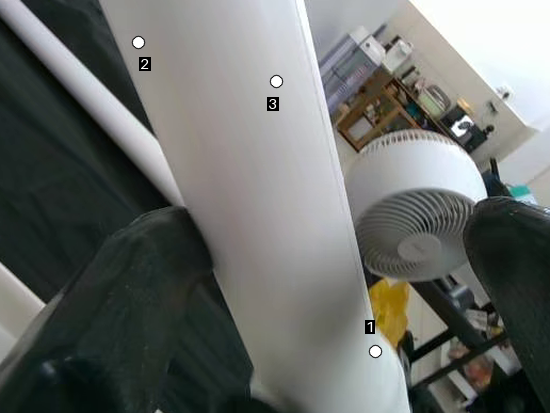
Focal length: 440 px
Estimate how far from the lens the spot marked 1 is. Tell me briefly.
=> That's 10.7 centimetres.
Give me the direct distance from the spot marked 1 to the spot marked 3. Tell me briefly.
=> About 7.1 centimetres.
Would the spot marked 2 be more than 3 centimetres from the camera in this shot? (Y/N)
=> Y.
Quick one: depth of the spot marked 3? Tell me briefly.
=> 7.5 centimetres from the camera.
